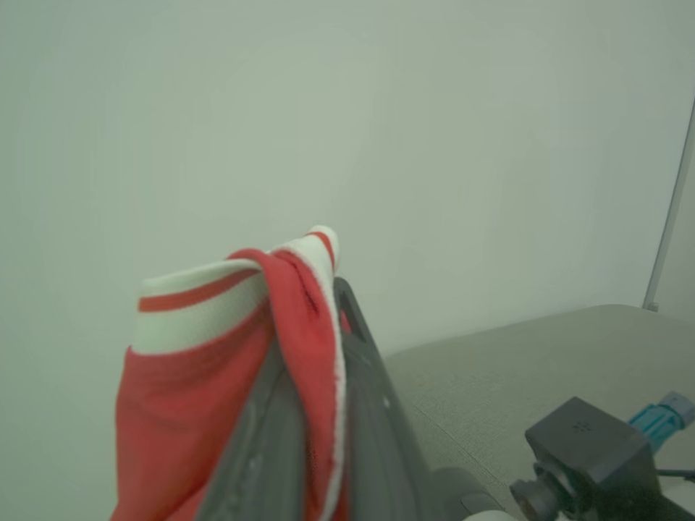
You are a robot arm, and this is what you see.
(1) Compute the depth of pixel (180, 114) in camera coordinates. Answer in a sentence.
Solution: It's about 486 mm away.
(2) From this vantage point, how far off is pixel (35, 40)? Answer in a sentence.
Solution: The depth is 379 mm.
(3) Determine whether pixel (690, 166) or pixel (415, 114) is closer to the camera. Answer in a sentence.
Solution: Pixel (415, 114) is the nearer one.
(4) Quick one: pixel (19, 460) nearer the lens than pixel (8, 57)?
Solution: nope
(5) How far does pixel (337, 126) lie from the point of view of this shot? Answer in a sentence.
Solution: Its depth is about 619 mm.
